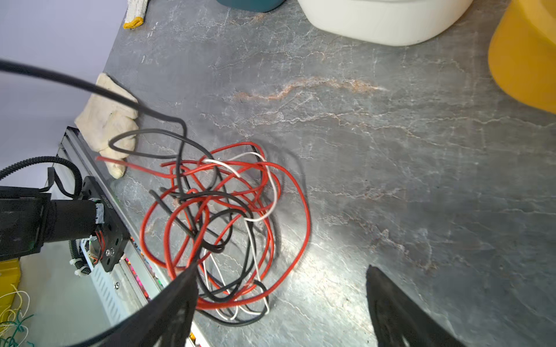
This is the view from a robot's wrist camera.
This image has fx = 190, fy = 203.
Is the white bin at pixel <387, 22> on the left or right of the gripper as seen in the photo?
right
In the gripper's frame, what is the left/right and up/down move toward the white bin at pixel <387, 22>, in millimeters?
78 right, 112 up
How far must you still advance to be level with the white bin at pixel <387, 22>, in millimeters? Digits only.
106
